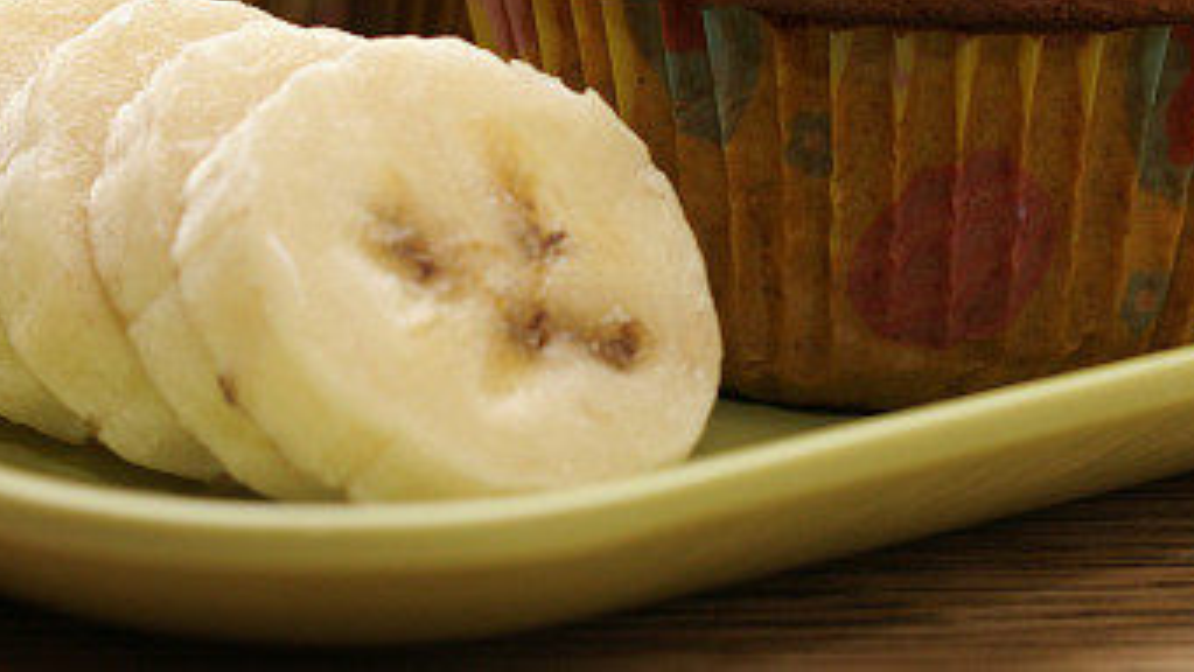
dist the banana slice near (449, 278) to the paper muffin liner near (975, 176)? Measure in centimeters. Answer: I get 4.7 cm.
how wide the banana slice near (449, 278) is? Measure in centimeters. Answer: 3.4 cm wide.
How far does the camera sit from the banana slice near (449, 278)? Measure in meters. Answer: The depth is 0.339 m.
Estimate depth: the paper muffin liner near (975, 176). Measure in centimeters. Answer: Maybe 37.2 cm.
